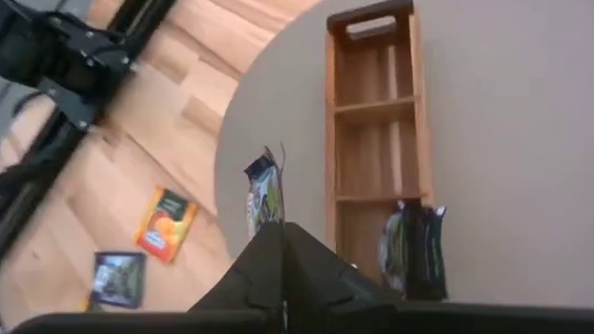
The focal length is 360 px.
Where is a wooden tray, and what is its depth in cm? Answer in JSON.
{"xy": [378, 171], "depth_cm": 31.6}
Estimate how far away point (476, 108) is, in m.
0.300
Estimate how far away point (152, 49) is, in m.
0.504
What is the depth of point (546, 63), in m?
0.285
